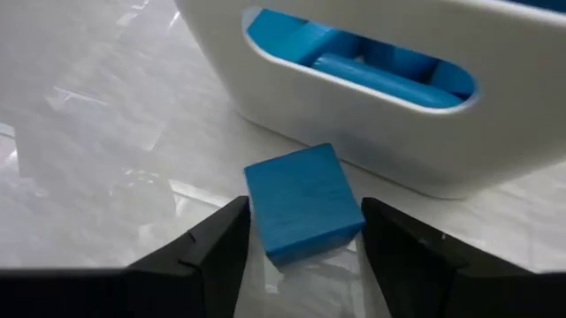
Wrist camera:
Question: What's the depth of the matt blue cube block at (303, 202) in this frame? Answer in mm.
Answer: 87 mm.

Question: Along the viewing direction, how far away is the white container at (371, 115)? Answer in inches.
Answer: 3.1 in or so.

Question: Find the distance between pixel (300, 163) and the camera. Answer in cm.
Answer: 9.4 cm, roughly.

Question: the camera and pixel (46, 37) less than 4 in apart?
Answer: Nope.

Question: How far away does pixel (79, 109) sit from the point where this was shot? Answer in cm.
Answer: Around 15.2 cm.

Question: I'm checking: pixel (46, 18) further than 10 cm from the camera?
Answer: Yep.

